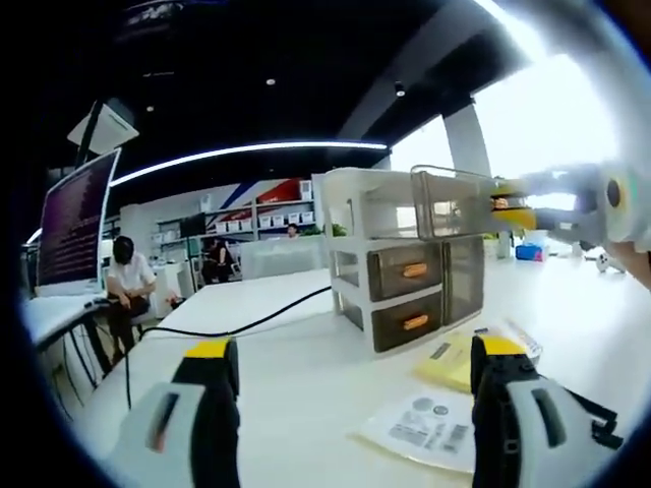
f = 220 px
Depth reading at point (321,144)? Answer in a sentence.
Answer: The distance between the lens and point (321,144) is 345cm.
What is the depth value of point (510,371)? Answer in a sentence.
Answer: Relative to the camera, point (510,371) sits at a depth of 5cm.
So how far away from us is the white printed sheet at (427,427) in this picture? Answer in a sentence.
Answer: Seen from the camera, the white printed sheet at (427,427) lies at a depth of 12cm.
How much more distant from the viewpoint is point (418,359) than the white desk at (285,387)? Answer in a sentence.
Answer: The depth gap between the white desk at (285,387) and the farther point (418,359) is 3cm.
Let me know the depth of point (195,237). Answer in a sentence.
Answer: Looking through the camera, point (195,237) is about 287cm away.
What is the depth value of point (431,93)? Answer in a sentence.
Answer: The z-distance from the camera to point (431,93) is 210cm.
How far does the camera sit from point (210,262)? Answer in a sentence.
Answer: Seen from the camera, point (210,262) lies at a depth of 323cm.
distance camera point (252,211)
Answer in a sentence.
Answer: Point (252,211) has a depth from the camera of 454cm.
